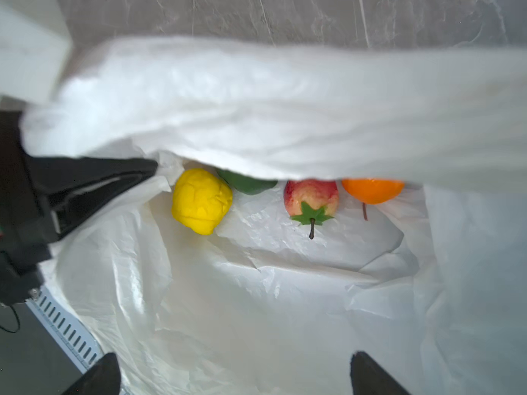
Input: Please estimate how far the thin white plastic bag @ <273, 314> lies ahead of the gripper tips along its pointing axis.
Output: 6.5 in
Input: do i go right to grab the bumpy yellow fruit @ <202, 206>? Reply YES or NO.
Output: NO
Input: remaining end effector advance to the bumpy yellow fruit @ <202, 206>?
Output: 7.7 in
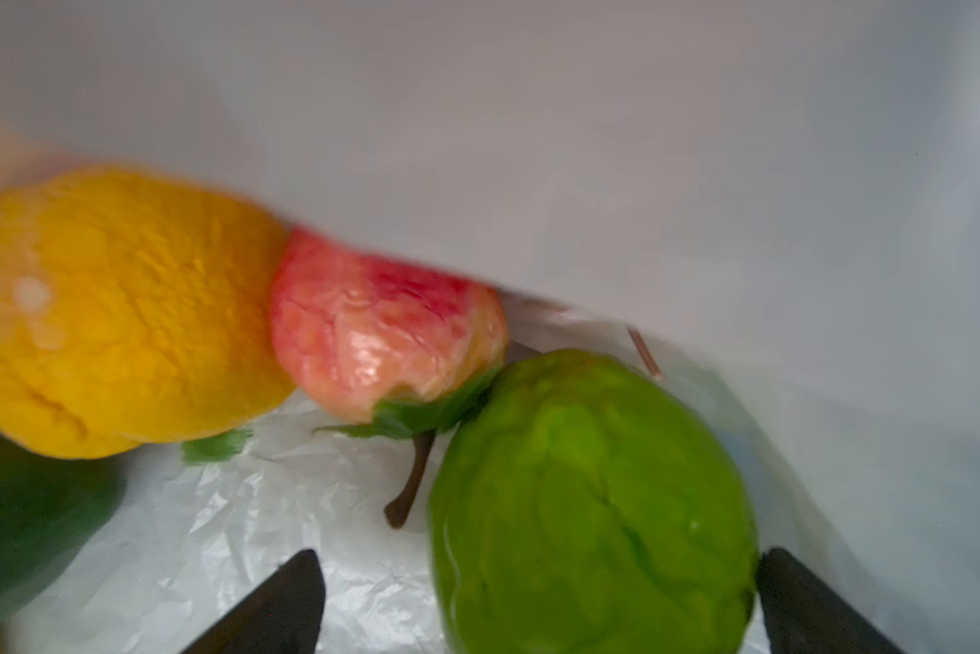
Input: Please estimate how far the yellow-orange fruit @ <106, 309> lies ahead of the gripper tips along its pointing axis.
Output: 0.5 in
Input: do i go right to grab the yellow-orange fruit @ <106, 309>? Reply YES or NO.
Output: NO
